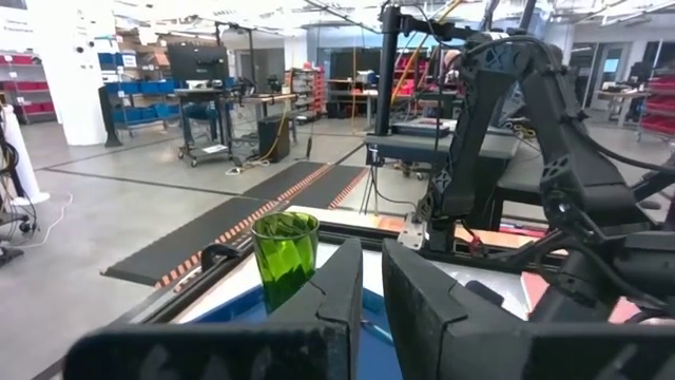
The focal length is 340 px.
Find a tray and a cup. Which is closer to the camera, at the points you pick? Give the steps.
Tray: pixel (243, 309), depth ≈ 57.8 cm
Cup: pixel (299, 227), depth ≈ 51.3 cm
Compare the depths: 51.3 < 57.8
Closer: cup
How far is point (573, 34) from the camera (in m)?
4.906
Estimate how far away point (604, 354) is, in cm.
3.5
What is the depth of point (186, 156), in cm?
488.7
